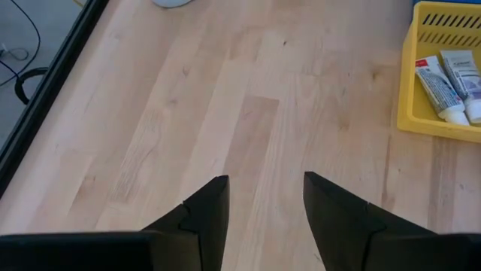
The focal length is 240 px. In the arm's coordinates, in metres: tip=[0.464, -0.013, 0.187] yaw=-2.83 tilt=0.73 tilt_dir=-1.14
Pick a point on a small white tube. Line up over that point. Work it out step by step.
Small white tube: pixel (446, 102)
Where the gripper would land: (269, 213)
Error right in the image ≈ 0.204 m
Error up in the image ≈ 0.115 m
Image right, in the arm's axes = (cos(yaw), sin(yaw)) = (cos(-2.83), sin(-2.83)) = (-0.952, -0.307)
Image up, in the arm's axes = (-sin(yaw), cos(yaw)) = (0.307, -0.952)
Move = error right × image right + error up × image up = 0.204 × (-0.952, -0.307) + 0.115 × (0.307, -0.952) = (-0.159, -0.172) m
Goal = tip + move = (0.464, -0.013) + (-0.159, -0.172) = (0.305, -0.185) m
Length of the move = √((-0.159)² + (-0.172)²) = 0.234 m
Lined up before moving (within 0.02 m)? 0.234 ≥ 0.02, so no
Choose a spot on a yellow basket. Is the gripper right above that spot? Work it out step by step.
Yellow basket: pixel (445, 28)
Where the gripper would land: (269, 213)
Error right in the image ≈ 0.221 m
Error up in the image ≈ 0.207 m
Image right, in the arm's axes = (cos(yaw), sin(yaw)) = (cos(-2.83), sin(-2.83)) = (-0.952, -0.307)
Image up, in the arm's axes = (-sin(yaw), cos(yaw)) = (0.307, -0.952)
Move = error right × image right + error up × image up = 0.221 × (-0.952, -0.307) + 0.207 × (0.307, -0.952) = (-0.147, -0.265) m
Goal = tip + move = (0.464, -0.013) + (-0.147, -0.265) = (0.317, -0.278) m
Length of the move = √((-0.147)² + (-0.265)²) = 0.303 m
Lined up (within 0.02 m)? 0.303 ≥ 0.02, so no
